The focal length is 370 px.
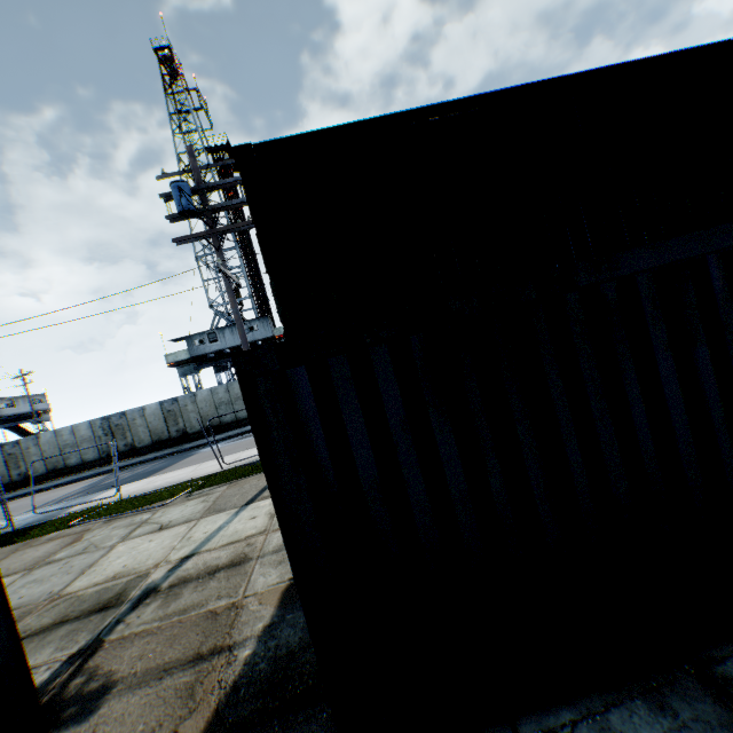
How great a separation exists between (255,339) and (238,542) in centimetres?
2517

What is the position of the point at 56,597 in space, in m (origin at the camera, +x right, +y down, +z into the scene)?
(-5.62, 4.19, 6.65)

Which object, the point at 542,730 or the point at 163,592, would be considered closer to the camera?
the point at 542,730

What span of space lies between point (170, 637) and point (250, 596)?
100 cm

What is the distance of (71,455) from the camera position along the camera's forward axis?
2600cm

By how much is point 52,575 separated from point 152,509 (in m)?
3.16

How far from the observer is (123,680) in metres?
4.05

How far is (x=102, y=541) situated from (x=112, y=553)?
1.50m

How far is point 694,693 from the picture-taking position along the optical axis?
2461 mm

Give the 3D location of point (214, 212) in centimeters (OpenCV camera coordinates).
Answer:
(-447, -454, 1080)

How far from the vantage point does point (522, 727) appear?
8.32 ft

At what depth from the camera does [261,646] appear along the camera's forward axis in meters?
4.00

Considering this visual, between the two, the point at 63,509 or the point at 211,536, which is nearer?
the point at 211,536

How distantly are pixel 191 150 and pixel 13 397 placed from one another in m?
42.5

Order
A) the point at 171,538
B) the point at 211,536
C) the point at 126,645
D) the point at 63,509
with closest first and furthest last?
the point at 126,645 < the point at 211,536 < the point at 171,538 < the point at 63,509

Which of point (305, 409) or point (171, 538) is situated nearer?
point (305, 409)

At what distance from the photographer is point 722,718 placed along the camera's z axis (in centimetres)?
229

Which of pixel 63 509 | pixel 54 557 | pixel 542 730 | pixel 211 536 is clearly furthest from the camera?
pixel 63 509

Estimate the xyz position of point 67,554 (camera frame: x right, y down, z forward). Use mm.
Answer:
(-7246, 4558, 8867)

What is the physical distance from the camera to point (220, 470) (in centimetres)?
1387

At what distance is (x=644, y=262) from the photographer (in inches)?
108

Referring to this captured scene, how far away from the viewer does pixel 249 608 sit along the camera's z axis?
4742 millimetres

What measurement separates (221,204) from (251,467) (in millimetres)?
8388
